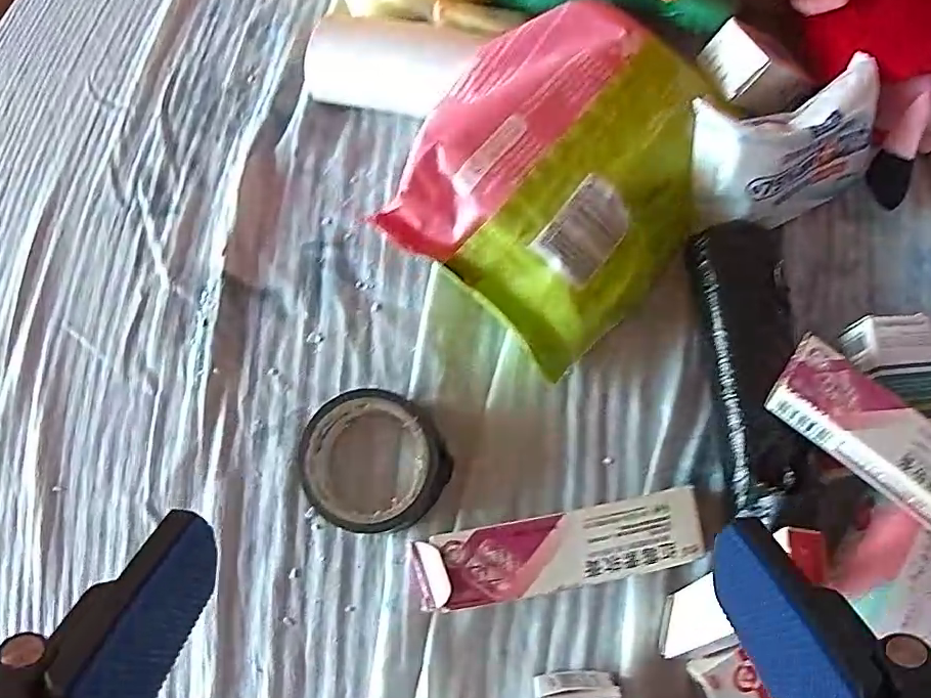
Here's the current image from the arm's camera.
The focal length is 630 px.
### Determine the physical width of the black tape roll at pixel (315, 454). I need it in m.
0.057

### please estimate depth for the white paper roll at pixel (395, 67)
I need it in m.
0.263

